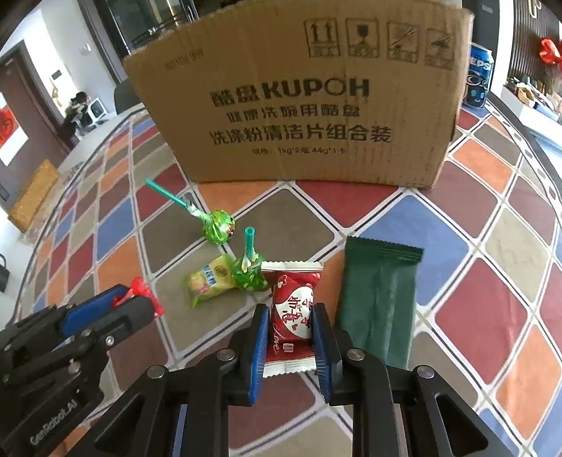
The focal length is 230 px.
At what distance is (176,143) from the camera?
0.588 feet

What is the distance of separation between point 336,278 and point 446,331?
81 millimetres

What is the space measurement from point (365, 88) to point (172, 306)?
196mm

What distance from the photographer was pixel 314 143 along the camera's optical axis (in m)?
0.16

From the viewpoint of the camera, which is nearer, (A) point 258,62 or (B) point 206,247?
(A) point 258,62

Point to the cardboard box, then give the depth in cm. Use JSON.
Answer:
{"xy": [305, 99], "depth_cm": 12.8}

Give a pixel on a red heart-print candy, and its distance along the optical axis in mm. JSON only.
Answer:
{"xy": [292, 311], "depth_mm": 106}

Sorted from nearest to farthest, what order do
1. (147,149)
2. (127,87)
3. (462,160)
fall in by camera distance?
1. (462,160)
2. (147,149)
3. (127,87)

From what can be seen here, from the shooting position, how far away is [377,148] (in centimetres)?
14.7

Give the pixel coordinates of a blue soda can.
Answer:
(479,75)

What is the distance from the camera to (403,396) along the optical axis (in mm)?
55

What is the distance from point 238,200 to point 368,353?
0.534 feet

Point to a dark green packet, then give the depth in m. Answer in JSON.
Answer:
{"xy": [379, 293], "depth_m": 0.120}

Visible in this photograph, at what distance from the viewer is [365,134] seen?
13.9cm

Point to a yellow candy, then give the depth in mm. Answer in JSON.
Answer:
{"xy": [207, 281], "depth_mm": 146}

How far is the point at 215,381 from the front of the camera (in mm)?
60

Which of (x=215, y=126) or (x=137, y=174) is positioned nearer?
(x=215, y=126)

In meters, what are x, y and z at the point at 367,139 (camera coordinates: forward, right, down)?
(0.143, 0.057, -0.061)

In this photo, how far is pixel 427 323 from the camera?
0.11 meters

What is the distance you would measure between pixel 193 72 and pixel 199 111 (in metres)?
0.03

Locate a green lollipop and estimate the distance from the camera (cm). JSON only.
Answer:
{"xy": [248, 274], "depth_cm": 13.6}

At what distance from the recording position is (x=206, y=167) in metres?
0.20

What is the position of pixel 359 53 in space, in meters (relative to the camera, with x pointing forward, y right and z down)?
(0.094, 0.040, -0.094)
